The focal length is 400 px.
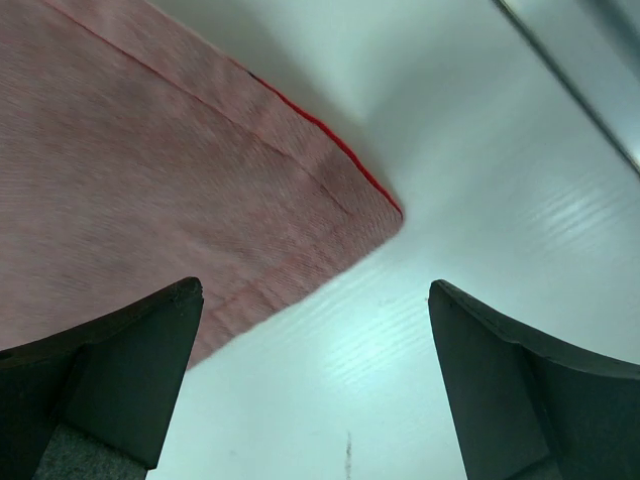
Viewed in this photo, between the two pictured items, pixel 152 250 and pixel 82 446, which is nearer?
pixel 82 446

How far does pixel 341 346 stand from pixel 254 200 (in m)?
0.100

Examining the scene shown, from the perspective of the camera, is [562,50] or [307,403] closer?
[562,50]

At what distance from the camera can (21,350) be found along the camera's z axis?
0.272ft

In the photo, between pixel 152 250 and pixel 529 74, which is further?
pixel 152 250

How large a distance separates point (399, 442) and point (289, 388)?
77mm

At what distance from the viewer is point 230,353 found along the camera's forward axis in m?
0.256

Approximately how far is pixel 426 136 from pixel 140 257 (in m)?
0.155

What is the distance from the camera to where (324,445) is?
0.265 meters

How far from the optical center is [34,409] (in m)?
0.068

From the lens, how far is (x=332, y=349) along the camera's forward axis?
0.772ft

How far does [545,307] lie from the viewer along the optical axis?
195 millimetres

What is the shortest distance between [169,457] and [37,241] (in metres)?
0.217

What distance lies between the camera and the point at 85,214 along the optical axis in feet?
0.572

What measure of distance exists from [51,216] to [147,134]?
54 millimetres

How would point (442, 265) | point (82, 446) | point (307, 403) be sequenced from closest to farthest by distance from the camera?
point (82, 446)
point (442, 265)
point (307, 403)

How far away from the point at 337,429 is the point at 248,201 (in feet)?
0.529

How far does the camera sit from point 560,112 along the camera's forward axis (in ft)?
0.536

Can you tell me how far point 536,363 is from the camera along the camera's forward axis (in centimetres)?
7.3

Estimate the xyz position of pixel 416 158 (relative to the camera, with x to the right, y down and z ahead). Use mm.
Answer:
(45, -38, 184)

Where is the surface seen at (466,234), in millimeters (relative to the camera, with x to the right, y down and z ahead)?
(72, -3, 191)

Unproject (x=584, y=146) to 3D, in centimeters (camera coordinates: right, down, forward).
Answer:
(11.4, -4.0, 16.6)

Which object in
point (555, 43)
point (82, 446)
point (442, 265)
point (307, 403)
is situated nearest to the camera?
point (82, 446)
